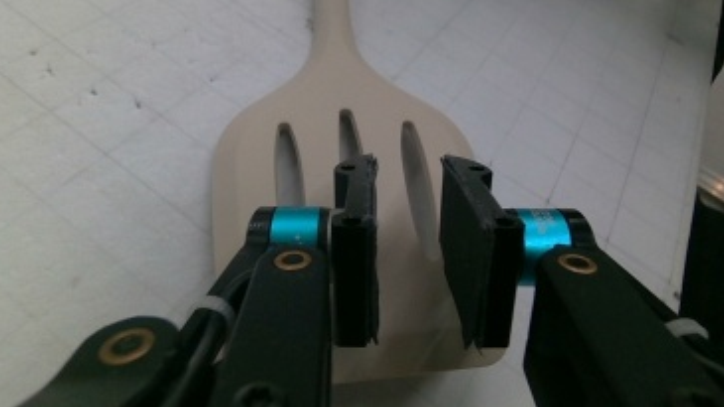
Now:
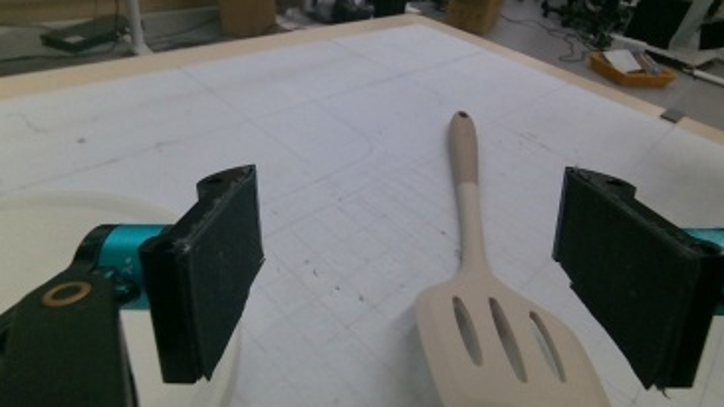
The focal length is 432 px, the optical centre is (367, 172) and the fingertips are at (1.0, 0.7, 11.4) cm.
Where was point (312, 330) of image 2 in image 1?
[36, 166]
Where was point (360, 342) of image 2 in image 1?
[130, 175]
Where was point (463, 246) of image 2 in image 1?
[316, 18]
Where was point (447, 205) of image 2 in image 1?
out of view
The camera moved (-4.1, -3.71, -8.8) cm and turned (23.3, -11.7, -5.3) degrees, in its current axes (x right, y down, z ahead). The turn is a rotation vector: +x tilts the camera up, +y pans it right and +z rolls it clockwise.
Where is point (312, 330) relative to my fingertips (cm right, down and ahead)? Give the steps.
Match in image 1: (36, 166)
Lens distortion: small
Corrected for the turn = (36, 166) rotated by (-23.3, 11.7, 5.3) degrees = (138, 314)
Shift in x = 138 − 312 = -174 px
Pixels from centre = 138 − 367 = -229 px
Depth = (focal length × move right − pixels from centre × move ahead) ÷ shift = (432 × (-4.1) − (-229) × (-8.8)) ÷ (-174) = (-1771.2 − 2015.2) ÷ (-174) = -3786.4 ÷ (-174) = 21.8 cm
Right of the camera = (x − centre x) × depth ÷ focal length = (312 − 367) × 21.8 ÷ 432 = -2.8 cm
Down from the camera = (y − centre y) × depth ÷ focal length = (330 − 172) × 21.8 ÷ 432 = 8.0 cm
Offset = (right, down, depth) − fingertips = (-2.8, 8.0, 21.8) − (1.0, 0.7, 11.4) = (-3.8, 7.3, 10.4) cm
Between the fingers? no
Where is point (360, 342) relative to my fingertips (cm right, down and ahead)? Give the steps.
Match in image 1: (130, 175)
Lens distortion: small
Corrected for the turn = (130, 175) rotated by (-23.3, 11.7, 5.3) degrees = (215, 334)
Shift in x = 215 − 360 = -145 px
Pixels from centre = 215 − 367 = -152 px
Depth = (focal length × move right − pixels from centre × move ahead) ÷ shift = (432 × (-4.1) − (-152) × (-8.8)) ÷ (-145) = (-1771.2 − 1337.6) ÷ (-145) = -3108.8 ÷ (-145) = 21.4 cm
Right of the camera = (x − centre x) × depth ÷ focal length = (360 − 367) × 21.4 ÷ 432 = -0.3 cm
Down from the camera = (y − centre y) × depth ÷ focal length = (342 − 172) × 21.4 ÷ 432 = 8.4 cm
Offset = (right, down, depth) − fingertips = (-0.3, 8.4, 21.4) − (1.0, 0.7, 11.4) = (-1.3, 7.7, 10.0) cm
Between the fingers? no
